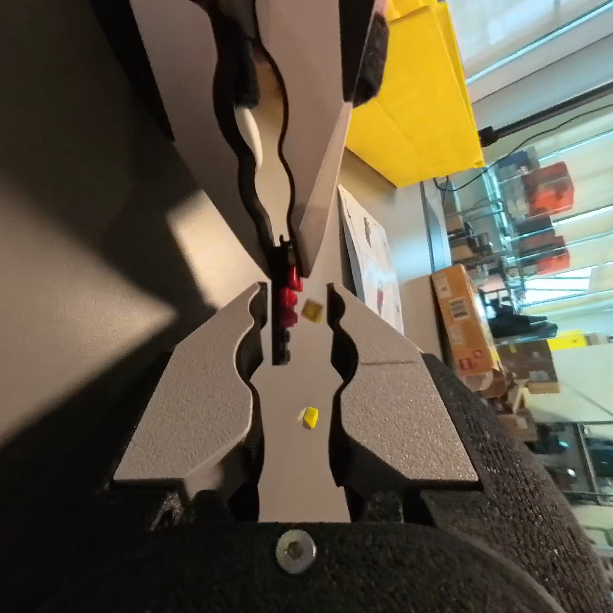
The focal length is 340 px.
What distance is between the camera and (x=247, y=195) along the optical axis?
0.426 feet

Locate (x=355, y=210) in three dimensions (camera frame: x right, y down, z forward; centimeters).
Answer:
(4.3, -8.4, 30.6)

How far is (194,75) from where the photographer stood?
0.11 meters

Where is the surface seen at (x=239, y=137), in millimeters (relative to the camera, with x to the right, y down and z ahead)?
(-26, -63, 129)

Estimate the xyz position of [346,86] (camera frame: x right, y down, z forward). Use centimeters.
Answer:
(1.2, -6.8, 10.8)

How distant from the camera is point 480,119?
3088 millimetres

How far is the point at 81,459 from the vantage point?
0.07 meters

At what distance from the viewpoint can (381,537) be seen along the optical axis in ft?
0.17

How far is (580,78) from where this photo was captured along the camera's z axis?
2.71 m

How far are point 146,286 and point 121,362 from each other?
0.03m

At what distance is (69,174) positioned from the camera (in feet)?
0.36

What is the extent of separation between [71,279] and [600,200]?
604.2 cm

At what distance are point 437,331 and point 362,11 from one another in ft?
1.44

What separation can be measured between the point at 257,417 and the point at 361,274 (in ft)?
0.68

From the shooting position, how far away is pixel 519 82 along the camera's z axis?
2988 mm

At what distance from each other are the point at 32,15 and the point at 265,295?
0.391ft

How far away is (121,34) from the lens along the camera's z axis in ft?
0.37
